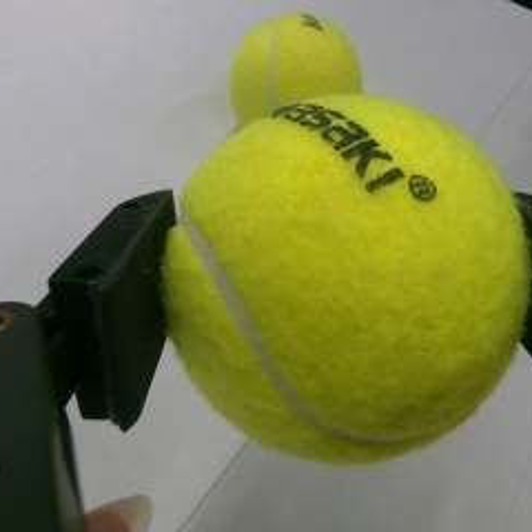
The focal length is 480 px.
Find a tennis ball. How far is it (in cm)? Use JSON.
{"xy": [293, 63], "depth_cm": 21.1}
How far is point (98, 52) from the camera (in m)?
0.287
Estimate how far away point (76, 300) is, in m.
0.072
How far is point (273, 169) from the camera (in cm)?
6.2
